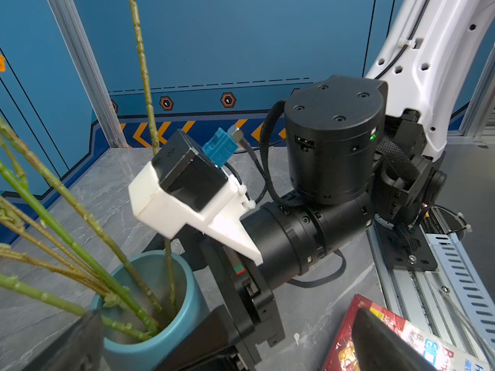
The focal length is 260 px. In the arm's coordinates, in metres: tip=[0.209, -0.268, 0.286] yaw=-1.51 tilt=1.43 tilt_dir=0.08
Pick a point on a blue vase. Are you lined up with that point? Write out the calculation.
Blue vase: pixel (132, 357)
Where the gripper would land if lowered straight down: below the picture
Gap right in the picture ≈ -0.066 m
Gap up in the picture ≈ 0.020 m
Picture right, in the arm's axes = (cos(yaw), sin(yaw)) = (cos(-1.51), sin(-1.51)) = (0.061, -0.998)
Picture up, in the arm's axes = (-sin(yaw), cos(yaw)) = (0.998, 0.061)
Move = gap right · picture right + gap up · picture up = -0.066 · (0.061, -0.998) + 0.020 · (0.998, 0.061) = (0.016, 0.067) m
New position = tip + move = (0.209, -0.268) + (0.016, 0.067) = (0.225, -0.201) m
Length of the move = √(0.016² + 0.067²) = 0.069 m
Lined up (within 0.02 m)? 0.069 ≥ 0.02, so no
